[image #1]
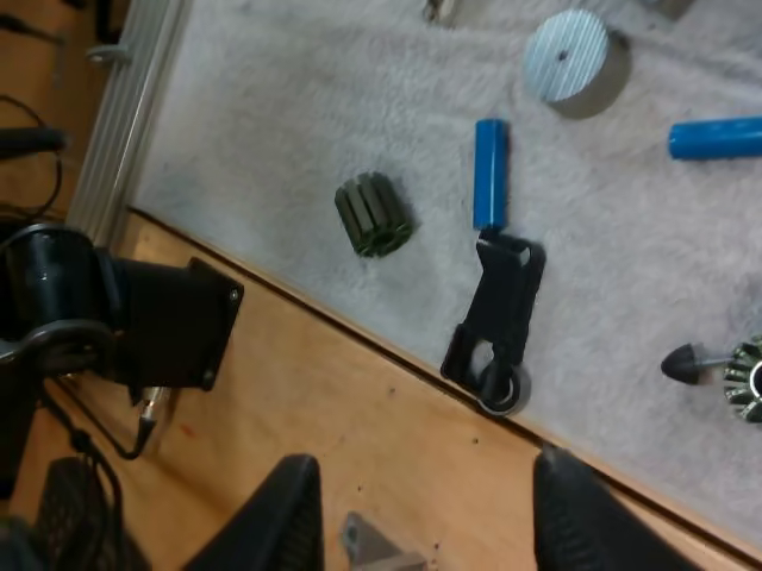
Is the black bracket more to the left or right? right
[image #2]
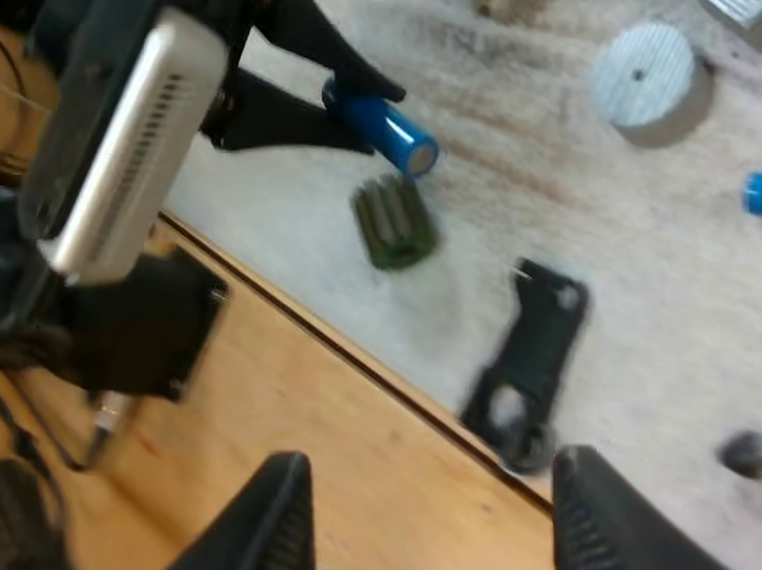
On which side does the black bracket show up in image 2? right
